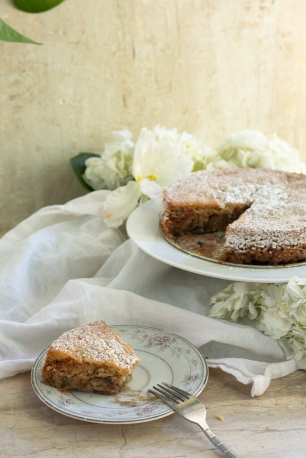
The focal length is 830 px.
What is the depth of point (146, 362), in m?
0.786
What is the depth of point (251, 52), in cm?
123.0
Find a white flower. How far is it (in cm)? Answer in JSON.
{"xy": [147, 175], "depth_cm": 103.1}
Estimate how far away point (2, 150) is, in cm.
115.1
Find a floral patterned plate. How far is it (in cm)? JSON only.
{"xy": [145, 375], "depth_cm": 76.8}
